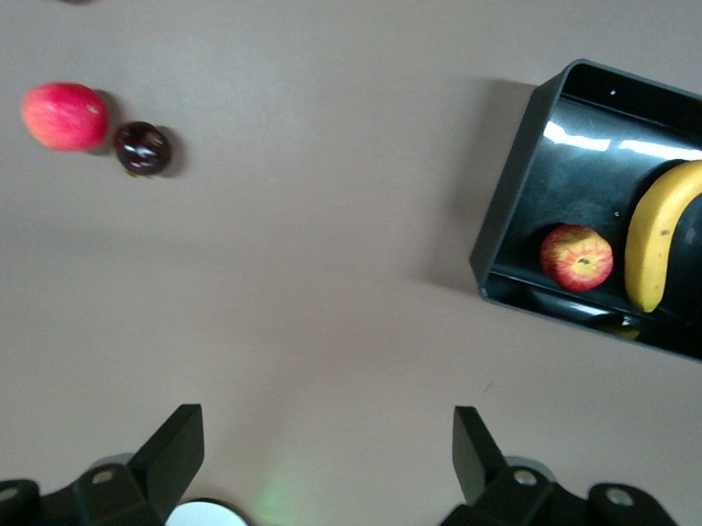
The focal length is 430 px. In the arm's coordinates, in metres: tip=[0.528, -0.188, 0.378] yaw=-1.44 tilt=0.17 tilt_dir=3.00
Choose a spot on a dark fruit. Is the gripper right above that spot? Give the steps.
Dark fruit: pixel (143, 148)
Where the gripper would land: (360, 240)
Offset right in the picture ≈ -0.236 m
Offset up in the picture ≈ 0.117 m
Picture right, in the arm's axes = (cos(yaw), sin(yaw)) = (cos(-1.44), sin(-1.44)) = (0.130, -0.991)
Picture up, in the arm's axes = (-sin(yaw), cos(yaw)) = (0.991, 0.130)
Move = offset right × picture right + offset up × picture up = -0.236 × (0.130, -0.991) + 0.117 × (0.991, 0.130) = (0.085, 0.249) m
Goal = tip + move = (0.528, -0.188) + (0.085, 0.249) = (0.613, 0.061) m
Distance to move = √(0.085² + 0.249²) = 0.263 m
Lined up (within 0.02 m)? 0.263 ≥ 0.02, so no
